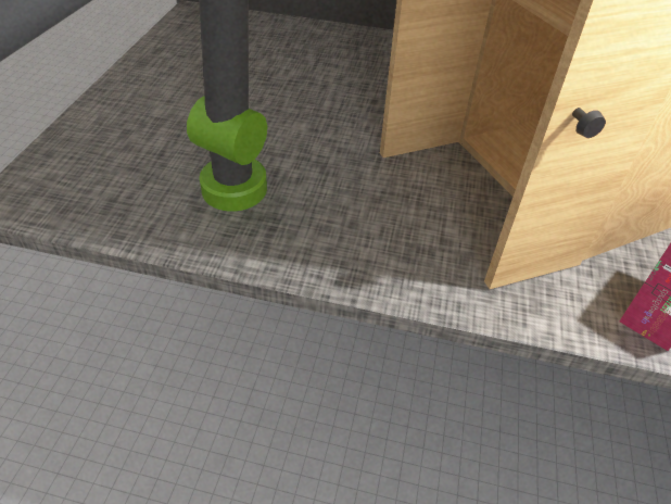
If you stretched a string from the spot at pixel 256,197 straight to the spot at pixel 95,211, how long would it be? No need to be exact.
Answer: My estimate is 23 cm.
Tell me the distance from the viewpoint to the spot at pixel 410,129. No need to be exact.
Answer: Roughly 90 cm.
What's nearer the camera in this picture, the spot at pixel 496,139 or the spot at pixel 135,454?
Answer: The spot at pixel 496,139 is closer.
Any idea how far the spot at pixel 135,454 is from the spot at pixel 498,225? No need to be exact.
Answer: It comes to 107 cm.
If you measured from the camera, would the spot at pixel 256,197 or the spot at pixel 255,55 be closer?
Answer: The spot at pixel 256,197.
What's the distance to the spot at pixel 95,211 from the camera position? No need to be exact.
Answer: That's 82 cm.
